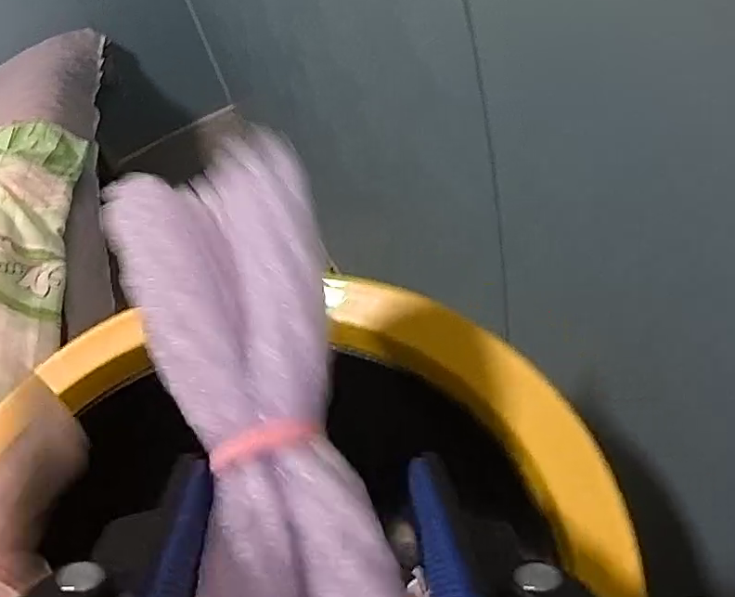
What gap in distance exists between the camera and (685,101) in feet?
0.438

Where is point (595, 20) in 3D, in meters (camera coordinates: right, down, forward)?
(0.072, -0.085, 0.151)

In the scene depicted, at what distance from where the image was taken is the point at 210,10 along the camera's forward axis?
110.4cm

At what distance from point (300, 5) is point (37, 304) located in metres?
0.348

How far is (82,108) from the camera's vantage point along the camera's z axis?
0.961 metres

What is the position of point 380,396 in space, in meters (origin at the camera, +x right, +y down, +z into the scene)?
(0.005, 0.038, 0.222)

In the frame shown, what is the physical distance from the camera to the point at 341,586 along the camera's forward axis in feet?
0.302

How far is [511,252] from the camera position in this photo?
302 mm

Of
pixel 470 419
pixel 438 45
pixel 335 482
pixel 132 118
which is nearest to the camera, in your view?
pixel 335 482

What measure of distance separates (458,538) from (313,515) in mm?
28

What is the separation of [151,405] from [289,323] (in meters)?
0.150

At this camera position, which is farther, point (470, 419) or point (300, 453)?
point (470, 419)

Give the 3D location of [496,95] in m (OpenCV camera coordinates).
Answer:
(0.057, -0.088, 0.234)

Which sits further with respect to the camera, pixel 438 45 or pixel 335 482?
pixel 438 45

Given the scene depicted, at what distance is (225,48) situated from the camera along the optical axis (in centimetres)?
116.2

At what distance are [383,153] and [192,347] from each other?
359mm

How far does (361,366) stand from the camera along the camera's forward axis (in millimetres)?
218

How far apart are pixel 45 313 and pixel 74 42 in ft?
3.619

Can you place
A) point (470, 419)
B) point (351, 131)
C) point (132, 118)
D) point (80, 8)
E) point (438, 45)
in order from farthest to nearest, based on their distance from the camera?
point (132, 118), point (80, 8), point (351, 131), point (438, 45), point (470, 419)

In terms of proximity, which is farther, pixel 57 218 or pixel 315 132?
pixel 315 132

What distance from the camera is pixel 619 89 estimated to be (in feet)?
0.517

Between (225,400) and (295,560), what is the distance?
35 millimetres

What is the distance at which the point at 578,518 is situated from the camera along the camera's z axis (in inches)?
5.60
